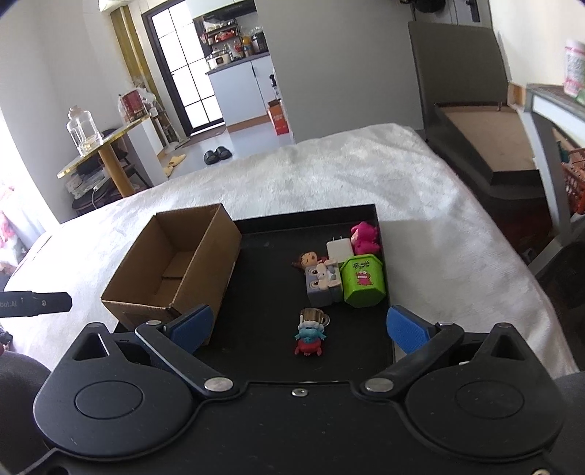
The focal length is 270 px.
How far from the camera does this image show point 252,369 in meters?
0.300

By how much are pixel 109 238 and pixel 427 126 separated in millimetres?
1056

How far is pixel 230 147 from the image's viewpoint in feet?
7.786

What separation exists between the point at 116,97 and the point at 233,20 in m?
1.758

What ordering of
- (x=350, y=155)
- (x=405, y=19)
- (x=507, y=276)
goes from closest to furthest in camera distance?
(x=507, y=276)
(x=350, y=155)
(x=405, y=19)

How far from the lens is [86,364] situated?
51mm

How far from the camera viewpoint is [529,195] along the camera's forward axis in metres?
0.411

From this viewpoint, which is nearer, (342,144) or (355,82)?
(342,144)

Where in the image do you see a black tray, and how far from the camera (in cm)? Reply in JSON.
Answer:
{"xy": [388, 351], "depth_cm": 27.2}

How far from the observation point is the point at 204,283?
1.101ft

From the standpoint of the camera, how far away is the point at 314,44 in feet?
4.267

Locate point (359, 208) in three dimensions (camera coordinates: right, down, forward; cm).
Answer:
(9.7, -5.2, 43.5)

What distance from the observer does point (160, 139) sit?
289.2 cm

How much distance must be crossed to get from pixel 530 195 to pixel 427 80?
1.657 feet

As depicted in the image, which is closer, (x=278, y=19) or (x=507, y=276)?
(x=507, y=276)

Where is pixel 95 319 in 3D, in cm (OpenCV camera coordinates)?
(-42.1, 16.3, 42.6)

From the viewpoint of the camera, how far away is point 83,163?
1380 mm

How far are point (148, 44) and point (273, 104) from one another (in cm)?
207.5
